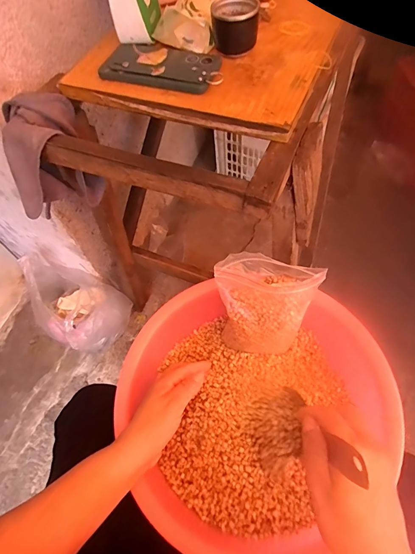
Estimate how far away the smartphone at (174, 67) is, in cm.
46.8
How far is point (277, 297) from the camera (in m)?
0.383
